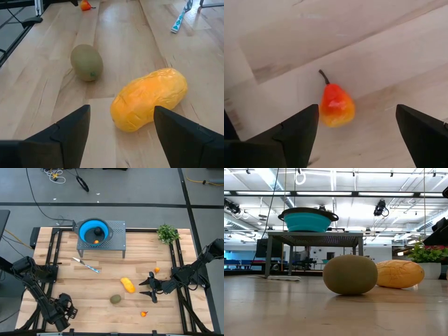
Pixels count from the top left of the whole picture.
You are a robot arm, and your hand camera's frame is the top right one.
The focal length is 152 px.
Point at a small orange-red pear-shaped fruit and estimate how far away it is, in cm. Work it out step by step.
Position in the image: (336, 105)
Endpoints: (322, 98), (351, 98)
Apparent size = 351 − 322 = 29 px
Actual size ≈ 2.4 cm
Depth = focal length × actual size ÷ apparent size = 152 × 2.4 ÷ 29 = 12.6 cm
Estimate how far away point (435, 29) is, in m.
0.130
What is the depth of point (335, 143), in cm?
15.2
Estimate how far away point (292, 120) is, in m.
0.078
